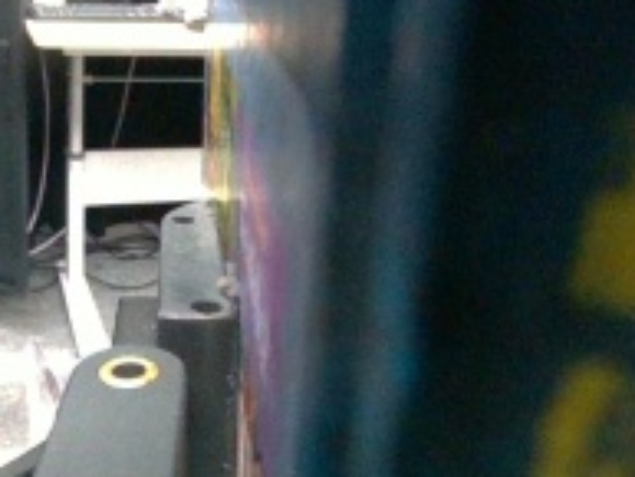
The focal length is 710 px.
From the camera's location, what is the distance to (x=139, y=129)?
1887 millimetres

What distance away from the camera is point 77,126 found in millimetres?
1638

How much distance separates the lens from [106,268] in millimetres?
1996

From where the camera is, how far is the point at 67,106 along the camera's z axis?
1687mm

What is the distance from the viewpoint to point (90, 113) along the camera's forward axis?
70.31 inches

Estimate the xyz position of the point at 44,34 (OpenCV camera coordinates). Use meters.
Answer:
(-0.513, -0.387, 1.268)

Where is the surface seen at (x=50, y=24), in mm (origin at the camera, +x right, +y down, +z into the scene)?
(-530, -429, 1343)

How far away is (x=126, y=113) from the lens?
6.063 feet

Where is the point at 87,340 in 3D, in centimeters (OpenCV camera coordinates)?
(-54.6, 24.4, 163.1)

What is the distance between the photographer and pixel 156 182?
73.30 inches

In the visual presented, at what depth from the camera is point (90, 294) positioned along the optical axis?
179.4 cm

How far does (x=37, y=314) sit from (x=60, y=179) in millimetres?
355

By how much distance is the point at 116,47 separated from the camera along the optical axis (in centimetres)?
129.6

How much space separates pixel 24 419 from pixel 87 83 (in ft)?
2.73
